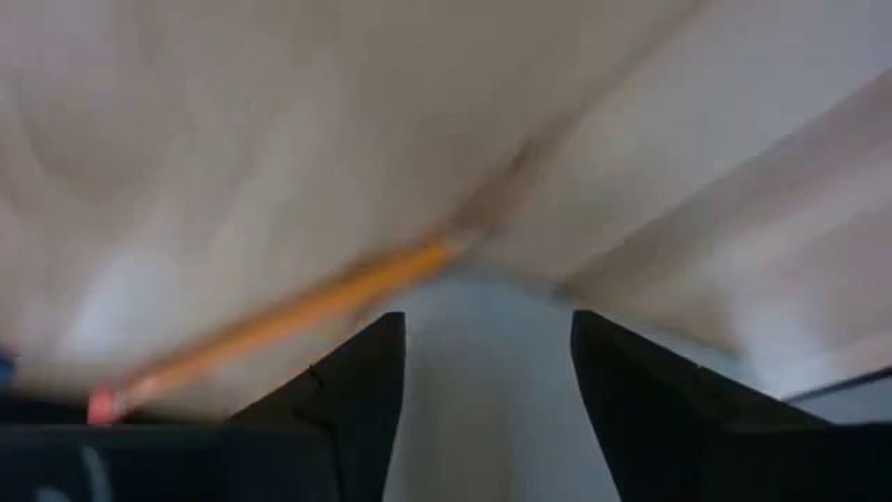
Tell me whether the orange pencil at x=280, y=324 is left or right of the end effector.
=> left
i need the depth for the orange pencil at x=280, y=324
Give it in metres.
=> 0.149
